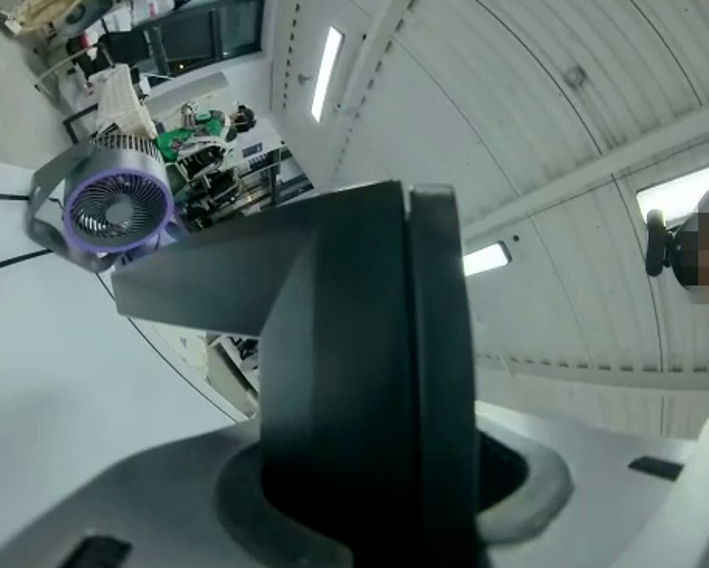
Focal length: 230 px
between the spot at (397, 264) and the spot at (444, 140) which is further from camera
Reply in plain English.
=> The spot at (444, 140) is further.
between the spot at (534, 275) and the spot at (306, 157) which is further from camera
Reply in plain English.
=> The spot at (306, 157) is further.
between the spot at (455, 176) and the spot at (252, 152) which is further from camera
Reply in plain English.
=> The spot at (252, 152) is further.
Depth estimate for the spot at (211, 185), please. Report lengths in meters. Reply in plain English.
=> It's 4.47m away.
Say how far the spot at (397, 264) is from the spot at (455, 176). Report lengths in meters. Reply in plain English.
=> ~2.40m
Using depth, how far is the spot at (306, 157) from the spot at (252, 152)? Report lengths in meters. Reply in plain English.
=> Just about 1.39m.
